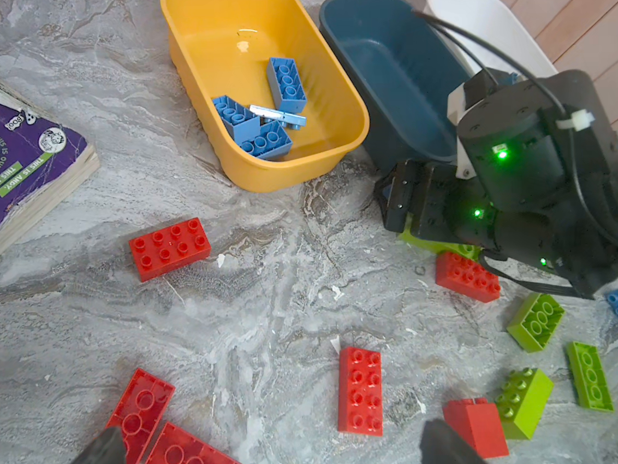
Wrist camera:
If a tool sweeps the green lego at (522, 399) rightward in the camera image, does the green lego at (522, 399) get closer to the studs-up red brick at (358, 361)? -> no
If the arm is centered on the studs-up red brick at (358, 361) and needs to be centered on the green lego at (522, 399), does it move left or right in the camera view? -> right
